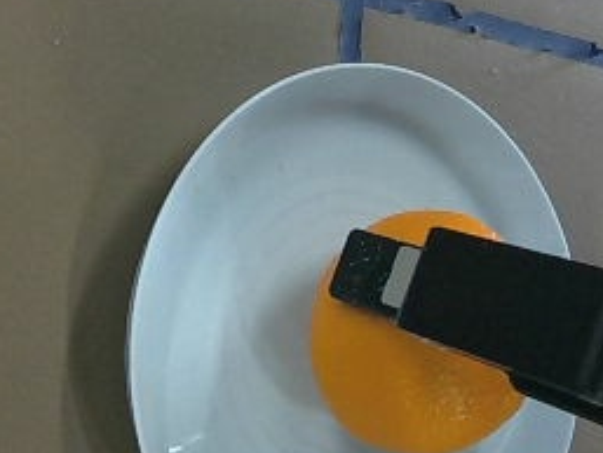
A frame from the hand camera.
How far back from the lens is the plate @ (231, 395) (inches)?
13.9
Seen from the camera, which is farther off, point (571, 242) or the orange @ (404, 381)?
point (571, 242)
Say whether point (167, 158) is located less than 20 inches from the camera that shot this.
Yes.
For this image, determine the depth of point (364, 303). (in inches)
13.1
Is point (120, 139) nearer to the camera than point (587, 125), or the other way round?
point (120, 139)
